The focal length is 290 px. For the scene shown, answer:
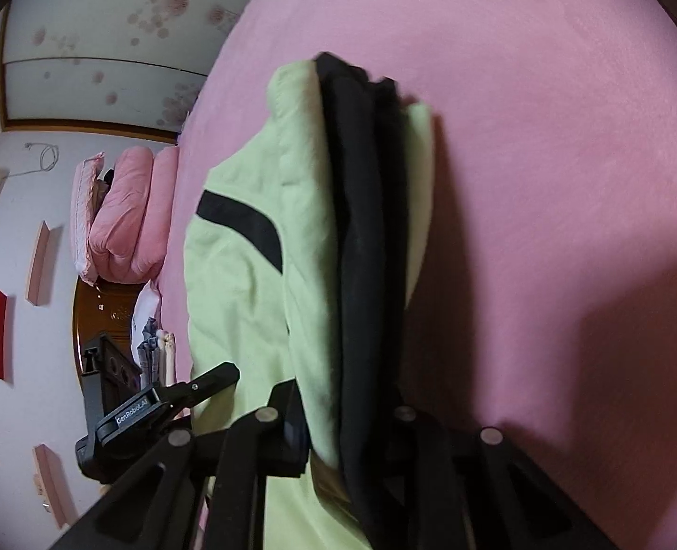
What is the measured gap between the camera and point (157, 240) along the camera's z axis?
1.07 m

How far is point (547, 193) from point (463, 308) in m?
0.05

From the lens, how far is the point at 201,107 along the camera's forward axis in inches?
34.26

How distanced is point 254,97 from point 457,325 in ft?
1.14

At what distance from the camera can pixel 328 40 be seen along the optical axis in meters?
0.17

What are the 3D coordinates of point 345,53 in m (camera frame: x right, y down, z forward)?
(0.005, -0.150, 0.152)

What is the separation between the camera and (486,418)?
77mm

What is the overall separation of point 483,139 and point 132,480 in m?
0.14

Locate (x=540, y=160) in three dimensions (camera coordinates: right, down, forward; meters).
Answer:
(0.060, -0.035, 0.066)

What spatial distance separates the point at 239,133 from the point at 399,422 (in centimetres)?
36.1

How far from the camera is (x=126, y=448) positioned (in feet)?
0.53

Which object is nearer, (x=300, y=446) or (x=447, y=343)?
(x=300, y=446)

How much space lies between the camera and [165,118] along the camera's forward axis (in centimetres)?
172.7

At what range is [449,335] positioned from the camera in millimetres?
93

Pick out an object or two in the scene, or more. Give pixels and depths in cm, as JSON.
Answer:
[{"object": "wooden headboard", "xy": [102, 318], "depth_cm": 114.1}]

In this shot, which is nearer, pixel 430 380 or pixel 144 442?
pixel 430 380

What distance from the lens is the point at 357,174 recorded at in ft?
0.25

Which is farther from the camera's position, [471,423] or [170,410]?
[170,410]
